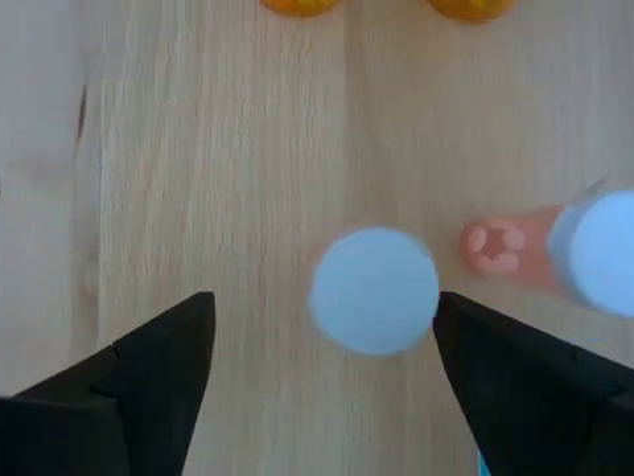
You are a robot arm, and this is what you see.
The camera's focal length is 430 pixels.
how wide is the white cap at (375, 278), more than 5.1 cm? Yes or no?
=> no
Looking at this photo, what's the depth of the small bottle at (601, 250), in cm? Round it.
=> approx. 9 cm
